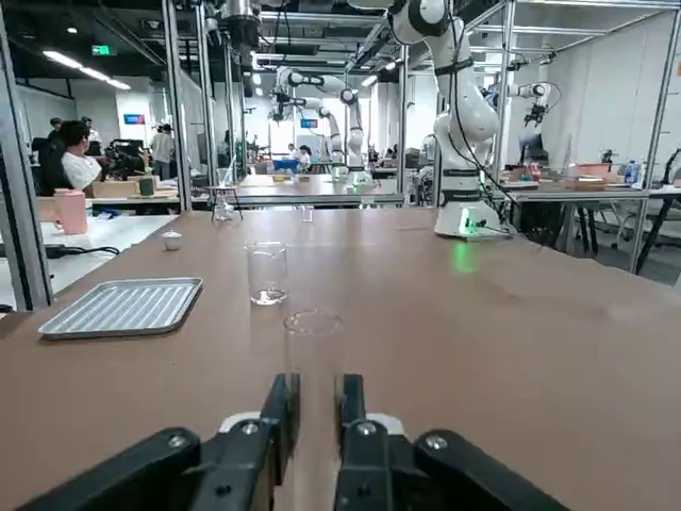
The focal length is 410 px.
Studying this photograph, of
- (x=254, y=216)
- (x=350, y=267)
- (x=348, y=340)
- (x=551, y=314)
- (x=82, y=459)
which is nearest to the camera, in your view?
(x=82, y=459)

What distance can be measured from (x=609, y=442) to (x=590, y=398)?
7.3cm

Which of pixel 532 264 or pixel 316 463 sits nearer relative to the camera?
pixel 316 463

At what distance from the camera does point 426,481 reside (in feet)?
0.319

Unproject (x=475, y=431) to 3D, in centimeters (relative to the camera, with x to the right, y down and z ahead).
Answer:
(12.7, 16.3, 39.4)

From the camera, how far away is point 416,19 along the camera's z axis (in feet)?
3.051

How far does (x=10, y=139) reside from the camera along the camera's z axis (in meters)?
0.620

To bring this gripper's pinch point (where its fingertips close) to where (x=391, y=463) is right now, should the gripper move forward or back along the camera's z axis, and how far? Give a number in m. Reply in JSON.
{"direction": "back", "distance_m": 0.062}

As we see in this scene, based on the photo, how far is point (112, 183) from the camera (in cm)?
257.5

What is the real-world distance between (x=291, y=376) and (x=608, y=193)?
10.912 feet

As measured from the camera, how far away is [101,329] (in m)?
0.614

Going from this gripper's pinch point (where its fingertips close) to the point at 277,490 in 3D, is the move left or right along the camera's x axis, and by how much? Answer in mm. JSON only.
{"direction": "left", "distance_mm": 41}

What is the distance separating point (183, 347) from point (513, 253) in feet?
2.803

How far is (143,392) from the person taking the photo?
46.0 cm

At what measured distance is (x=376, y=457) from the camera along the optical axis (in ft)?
0.312

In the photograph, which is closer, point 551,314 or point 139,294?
point 551,314

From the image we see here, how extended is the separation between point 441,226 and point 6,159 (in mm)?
1082

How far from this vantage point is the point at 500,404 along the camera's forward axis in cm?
43.8

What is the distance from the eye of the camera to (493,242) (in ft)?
3.985

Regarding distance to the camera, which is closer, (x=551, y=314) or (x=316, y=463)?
(x=316, y=463)

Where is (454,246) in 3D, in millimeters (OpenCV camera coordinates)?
(318, -42, 1169)

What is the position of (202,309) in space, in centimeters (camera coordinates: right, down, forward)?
(-24.0, 8.2, 71.0)

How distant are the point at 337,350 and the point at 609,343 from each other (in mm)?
581

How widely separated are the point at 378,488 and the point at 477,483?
0.023 meters

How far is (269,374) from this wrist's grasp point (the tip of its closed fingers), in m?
0.363

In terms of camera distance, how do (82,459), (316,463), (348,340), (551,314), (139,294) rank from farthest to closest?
(139,294)
(551,314)
(348,340)
(82,459)
(316,463)

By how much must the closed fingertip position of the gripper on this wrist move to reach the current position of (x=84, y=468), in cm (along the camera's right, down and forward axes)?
(-21.1, 12.6, 19.2)
